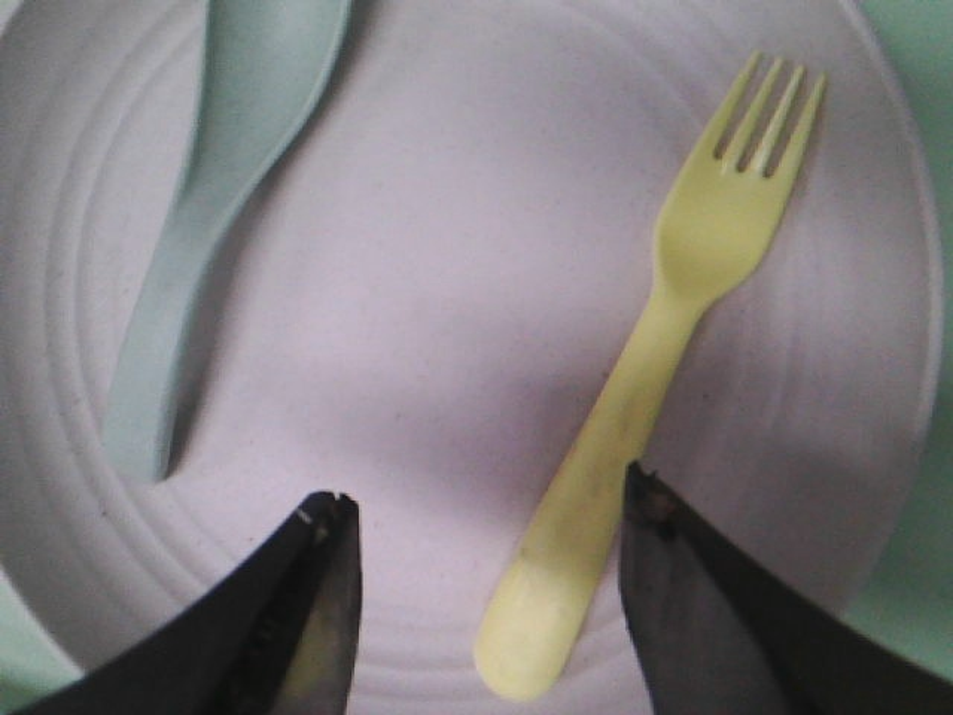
* **the yellow fork vertical misalignment, end effector frame (cm):** up 4.1
* **remaining stroke from the jaw tips to the yellow fork (cm):** 7.1
* **required lateral move for the yellow fork:** right
